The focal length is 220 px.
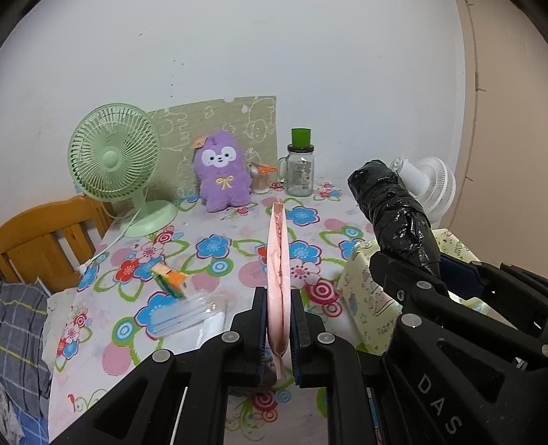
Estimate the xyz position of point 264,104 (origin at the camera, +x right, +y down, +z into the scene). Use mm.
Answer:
(-30, -355, 604)

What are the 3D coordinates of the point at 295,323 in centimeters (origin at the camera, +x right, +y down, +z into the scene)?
(0.9, 4.0, 8.3)

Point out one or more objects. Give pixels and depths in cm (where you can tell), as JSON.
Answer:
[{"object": "flat pink pouch", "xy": [278, 259], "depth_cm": 10.0}, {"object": "clear packet", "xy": [185, 313]}, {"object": "colourful sponge", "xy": [170, 279], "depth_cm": 28.9}]

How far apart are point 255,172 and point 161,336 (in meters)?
0.479

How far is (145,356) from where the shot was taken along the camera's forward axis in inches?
8.99

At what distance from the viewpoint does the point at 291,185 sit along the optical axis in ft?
2.021

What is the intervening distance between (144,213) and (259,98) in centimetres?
45.7

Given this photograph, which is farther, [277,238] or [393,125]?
[393,125]

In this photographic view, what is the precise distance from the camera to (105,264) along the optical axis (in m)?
0.388

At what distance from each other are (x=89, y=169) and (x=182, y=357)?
0.465 meters

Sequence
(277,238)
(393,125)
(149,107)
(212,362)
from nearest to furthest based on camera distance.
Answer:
(212,362), (277,238), (149,107), (393,125)

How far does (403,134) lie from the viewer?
2.569ft

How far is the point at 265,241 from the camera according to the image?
1.476 ft

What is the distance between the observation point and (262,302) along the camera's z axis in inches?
3.76

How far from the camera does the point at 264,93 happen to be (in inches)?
23.11

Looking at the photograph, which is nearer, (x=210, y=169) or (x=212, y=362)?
(x=212, y=362)

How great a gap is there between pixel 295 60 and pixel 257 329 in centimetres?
72.0

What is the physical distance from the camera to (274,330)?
0.083m
